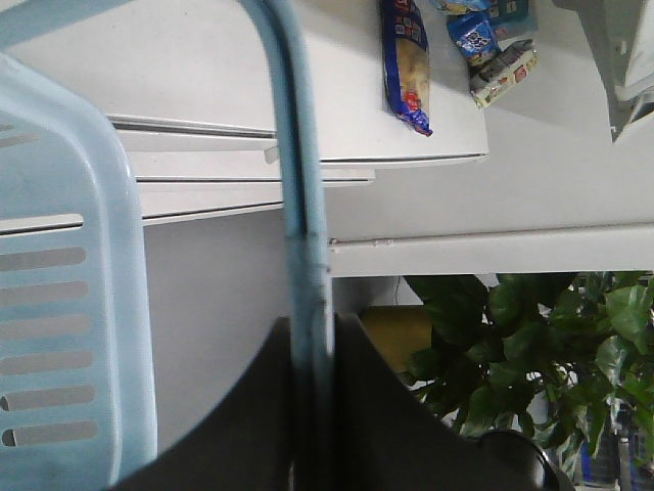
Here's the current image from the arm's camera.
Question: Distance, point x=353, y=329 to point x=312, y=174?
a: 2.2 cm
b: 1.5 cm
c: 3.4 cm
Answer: c

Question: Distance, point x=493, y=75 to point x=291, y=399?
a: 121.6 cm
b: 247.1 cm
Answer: a

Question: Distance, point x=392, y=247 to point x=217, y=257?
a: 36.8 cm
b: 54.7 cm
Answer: b

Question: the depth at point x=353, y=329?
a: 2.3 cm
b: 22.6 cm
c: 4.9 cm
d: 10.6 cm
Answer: d

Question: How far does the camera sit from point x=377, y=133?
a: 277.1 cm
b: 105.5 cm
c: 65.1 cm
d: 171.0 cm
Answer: c

